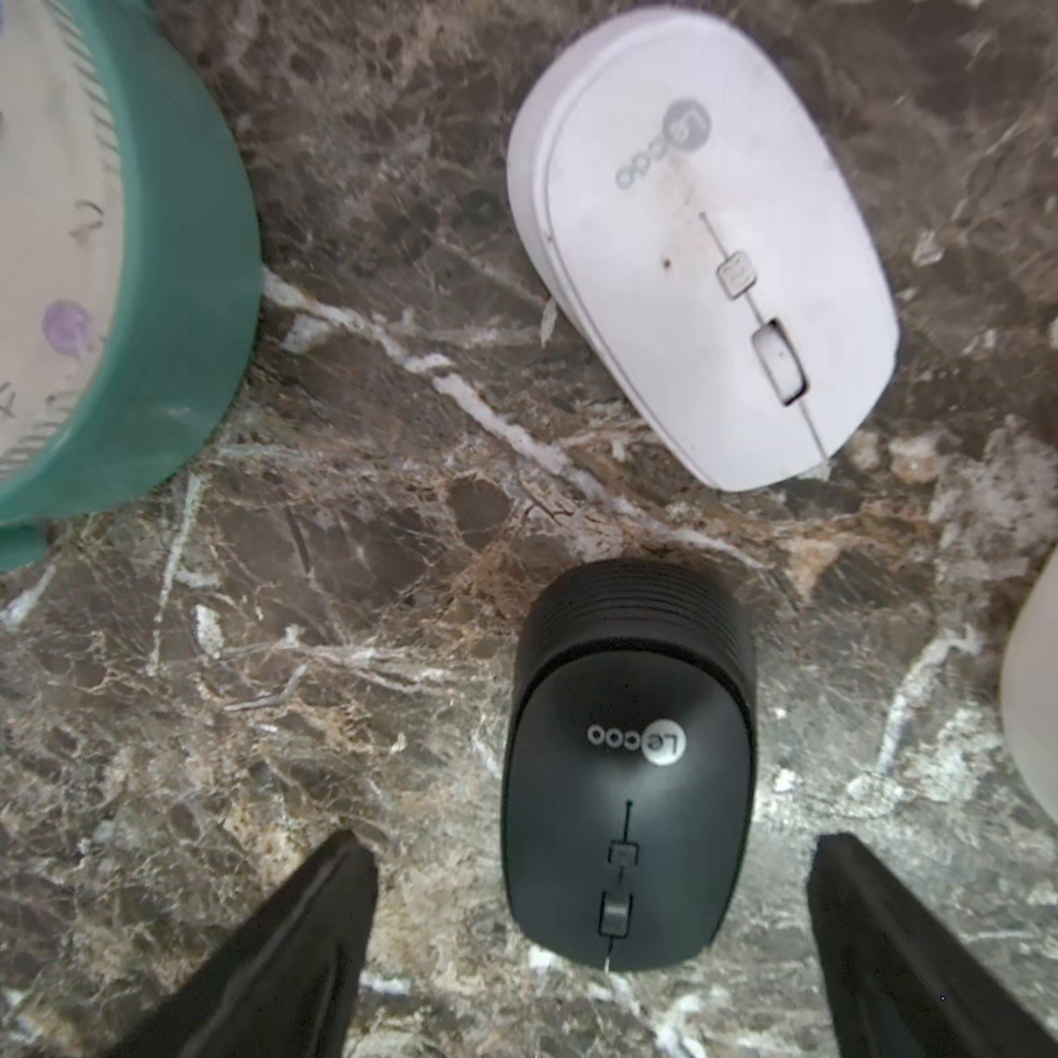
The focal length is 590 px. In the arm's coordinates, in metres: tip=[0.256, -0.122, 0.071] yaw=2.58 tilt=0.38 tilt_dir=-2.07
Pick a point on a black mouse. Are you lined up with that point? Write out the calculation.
Black mouse: at (630, 755)
Where the gripper would land: (595, 768)
Offset right in the image ≈ 0.007 m
Offset up in the image ≈ 0.003 m
Image right, in the arm's axes = (cos(yaw), sin(yaw)) = (cos(2.58), sin(2.58)) = (-0.846, 0.533)
Image up, in the arm's axes = (-sin(yaw), cos(yaw)) = (-0.533, -0.846)
Move = offset right · image right + offset up · image up = 0.007 · (-0.846, 0.533) + 0.003 · (-0.533, -0.846) = (-0.008, 0.001) m
New position = tip + move = (0.256, -0.122) + (-0.008, 0.001) = (0.248, -0.121) m
Length of the move = √((-0.008)² + 0.001²) = 0.008 m
Lined up (within 0.02 m)? 0.008 < 0.02, so yes
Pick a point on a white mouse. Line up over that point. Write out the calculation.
White mouse: at (689, 222)
Where the gripper would land: (595, 768)
Offset right in the image ≈ 0.018 m
Offset up in the image ≈ 0.102 m
Image right, in the arm's axes = (cos(yaw), sin(yaw)) = (cos(2.58), sin(2.58)) = (-0.846, 0.533)
Image up, in the arm's axes = (-sin(yaw), cos(yaw)) = (-0.533, -0.846)
Move = offset right · image right + offset up · image up = 0.018 · (-0.846, 0.533) + 0.102 · (-0.533, -0.846) = (-0.070, -0.077) m
New position = tip + move = (0.256, -0.122) + (-0.070, -0.077) = (0.186, -0.199) m
Length of the move = √((-0.070)² + (-0.077)²) = 0.104 m
Lined up before moving (within 0.02 m)? 0.104 ≥ 0.02, so no
